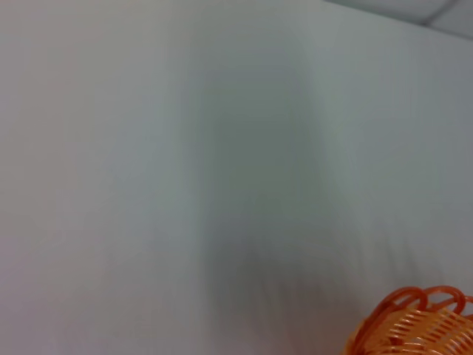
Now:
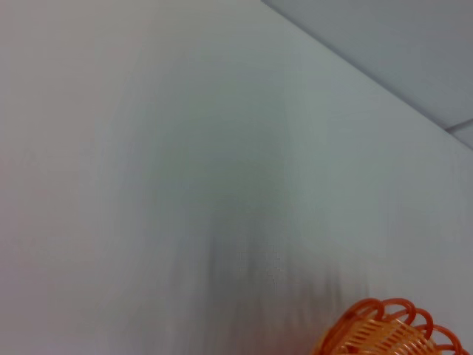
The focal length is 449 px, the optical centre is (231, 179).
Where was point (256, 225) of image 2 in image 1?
[200, 207]
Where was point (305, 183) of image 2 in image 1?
[250, 143]
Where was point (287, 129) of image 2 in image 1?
[219, 92]
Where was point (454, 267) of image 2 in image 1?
[446, 168]
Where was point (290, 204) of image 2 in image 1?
[236, 172]
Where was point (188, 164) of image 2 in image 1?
[111, 172]
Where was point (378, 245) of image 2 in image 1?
[348, 178]
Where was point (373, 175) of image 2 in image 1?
[332, 105]
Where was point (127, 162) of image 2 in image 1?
[42, 195]
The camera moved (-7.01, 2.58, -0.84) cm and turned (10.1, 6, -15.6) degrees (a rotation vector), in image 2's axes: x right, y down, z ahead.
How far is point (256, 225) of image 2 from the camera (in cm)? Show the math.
Same point in image 1: (200, 207)
Lens distortion: small
Corrected for the turn = (200, 207) rotated by (-10.1, -6, 15.6) degrees = (134, 272)
Shift in x = 134 - 256 = -122 px
Pixels from centre = 134 - 231 = -97 px
Depth = (focal length * move right - pixels from centre * move ahead) / shift = (449 * (-7.01) - (-97) * (-0.84)) / (-122) = (-3147.49 - 81.48) / (-122) = -3228.97 / (-122) = 26.5 cm
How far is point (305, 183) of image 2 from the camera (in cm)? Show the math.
Same point in image 1: (250, 143)
Lens distortion: small
Corrected for the turn = (250, 143) rotated by (-10.1, -6, 15.6) degrees = (202, 222)
Shift in x = 202 - 305 = -103 px
Pixels from centre = 202 - 231 = -29 px
Depth = (focal length * move right - pixels from centre * move ahead) / shift = (449 * (-7.01) - (-29) * (-0.84)) / (-103) = (-3147.49 - 24.36) / (-103) = -3171.85 / (-103) = 30.8 cm
